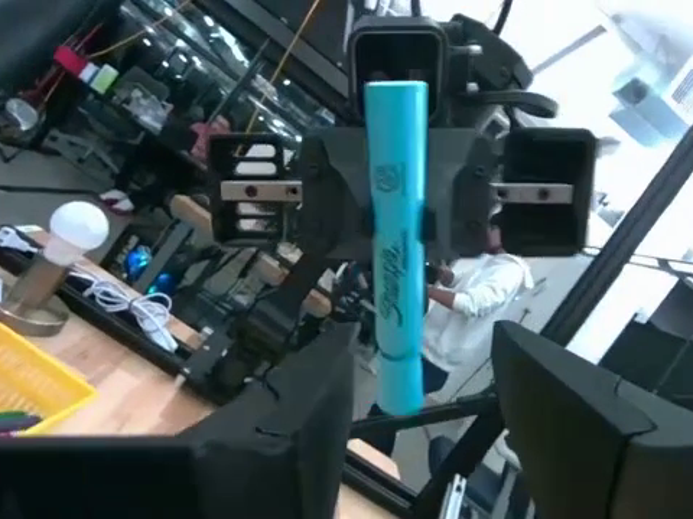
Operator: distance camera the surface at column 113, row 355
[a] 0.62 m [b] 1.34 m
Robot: a
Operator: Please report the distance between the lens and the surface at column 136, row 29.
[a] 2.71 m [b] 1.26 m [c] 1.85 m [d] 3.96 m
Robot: d
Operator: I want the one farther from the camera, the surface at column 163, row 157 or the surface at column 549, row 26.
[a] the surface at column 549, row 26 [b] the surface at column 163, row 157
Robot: b
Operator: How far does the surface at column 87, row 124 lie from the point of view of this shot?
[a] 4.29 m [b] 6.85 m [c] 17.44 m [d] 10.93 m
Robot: a
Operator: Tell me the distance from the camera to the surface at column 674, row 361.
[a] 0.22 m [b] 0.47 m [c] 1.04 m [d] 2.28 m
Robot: d
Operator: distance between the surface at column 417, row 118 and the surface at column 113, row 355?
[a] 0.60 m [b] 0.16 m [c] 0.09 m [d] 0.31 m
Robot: a
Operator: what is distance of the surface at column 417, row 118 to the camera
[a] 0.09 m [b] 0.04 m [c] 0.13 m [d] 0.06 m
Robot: c
